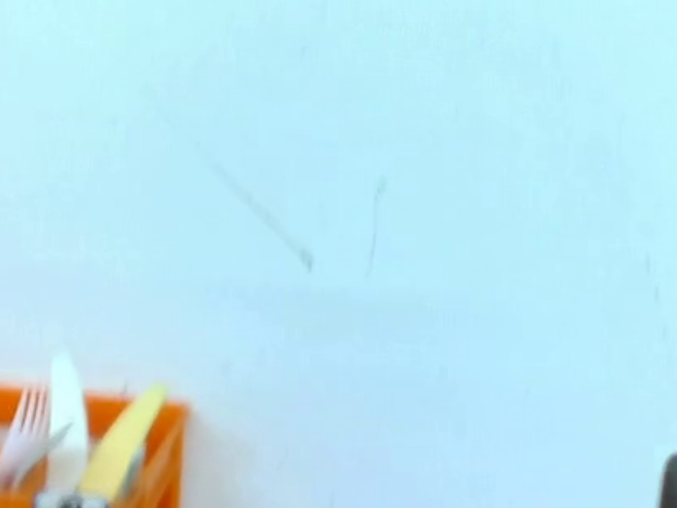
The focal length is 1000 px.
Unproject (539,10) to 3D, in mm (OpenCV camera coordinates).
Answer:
(114, -138, 570)

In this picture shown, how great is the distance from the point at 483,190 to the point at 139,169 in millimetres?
207

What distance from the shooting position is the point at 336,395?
0.64 metres

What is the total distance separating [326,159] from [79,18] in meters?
0.16

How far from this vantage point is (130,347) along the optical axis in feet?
2.07

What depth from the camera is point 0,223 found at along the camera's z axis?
61.2 centimetres

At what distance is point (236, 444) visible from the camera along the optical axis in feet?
2.12

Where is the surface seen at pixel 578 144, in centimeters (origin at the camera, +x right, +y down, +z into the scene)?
(14.1, -6.4, 58.8)

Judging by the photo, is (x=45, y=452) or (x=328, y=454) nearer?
(x=45, y=452)

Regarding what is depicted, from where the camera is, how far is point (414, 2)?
57.1cm

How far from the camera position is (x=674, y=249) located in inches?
23.75

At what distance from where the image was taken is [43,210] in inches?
23.97

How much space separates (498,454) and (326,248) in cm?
17.5

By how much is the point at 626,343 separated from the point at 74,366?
1.134 feet

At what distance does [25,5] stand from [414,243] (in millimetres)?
265

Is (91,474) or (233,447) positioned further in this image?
(233,447)

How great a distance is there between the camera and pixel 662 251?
0.60 metres

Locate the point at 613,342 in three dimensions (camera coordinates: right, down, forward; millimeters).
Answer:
(170, 55, 620)

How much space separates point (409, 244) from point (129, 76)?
0.19m

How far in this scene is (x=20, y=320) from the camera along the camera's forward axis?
629 millimetres
